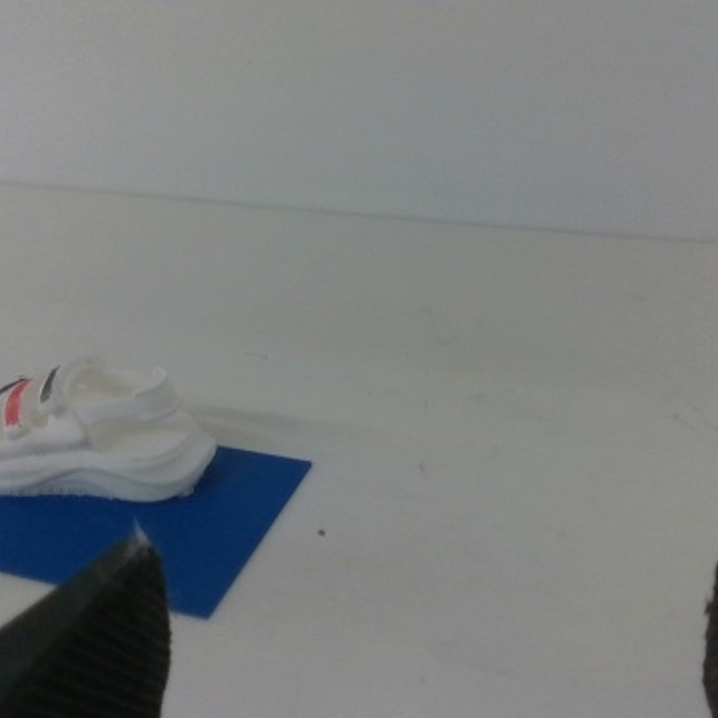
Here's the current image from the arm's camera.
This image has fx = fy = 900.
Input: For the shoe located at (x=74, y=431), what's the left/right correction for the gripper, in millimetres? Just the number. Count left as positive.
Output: +140
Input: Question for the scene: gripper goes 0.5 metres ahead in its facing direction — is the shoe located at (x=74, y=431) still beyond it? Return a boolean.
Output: False
